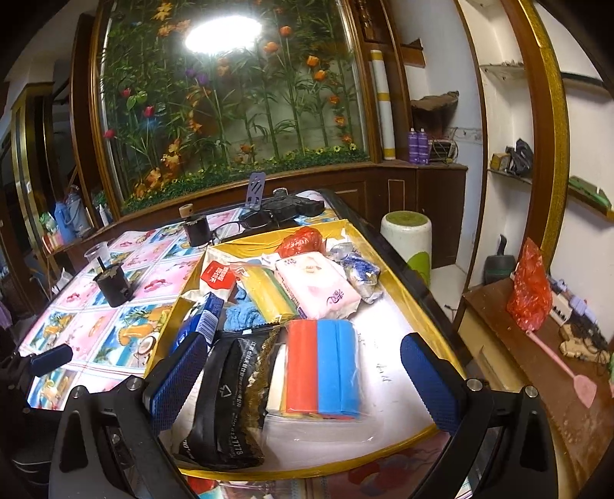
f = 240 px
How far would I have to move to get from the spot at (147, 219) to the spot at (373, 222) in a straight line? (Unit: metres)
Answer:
1.507 metres
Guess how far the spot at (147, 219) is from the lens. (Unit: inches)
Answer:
51.6 inches
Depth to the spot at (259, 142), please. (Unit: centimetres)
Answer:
127.8 centimetres
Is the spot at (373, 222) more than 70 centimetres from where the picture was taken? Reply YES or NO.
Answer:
YES
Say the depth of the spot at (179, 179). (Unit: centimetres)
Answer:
130.0 centimetres
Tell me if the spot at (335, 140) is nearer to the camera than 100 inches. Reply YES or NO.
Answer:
YES
